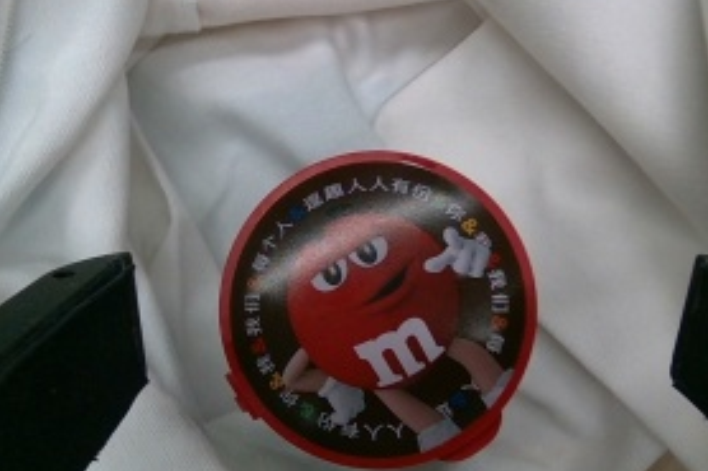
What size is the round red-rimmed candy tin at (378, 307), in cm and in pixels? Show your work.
True size ≈ 6.3 cm
Opposite edges: (378, 151), (378, 467)
Apparent size = 467 − 151 = 316 px
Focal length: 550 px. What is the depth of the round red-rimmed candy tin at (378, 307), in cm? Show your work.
Distance = focal length × true size / apparent size = 550 × 6.3 / 316 = 11.0 cm
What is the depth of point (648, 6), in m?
0.155
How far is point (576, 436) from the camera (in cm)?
17.2
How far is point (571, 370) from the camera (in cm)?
17.3
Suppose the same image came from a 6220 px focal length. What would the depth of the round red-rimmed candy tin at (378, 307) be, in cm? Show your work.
Distance = focal length × true size / apparent size = 6220 × 6.3 / 316 = 124.0 cm
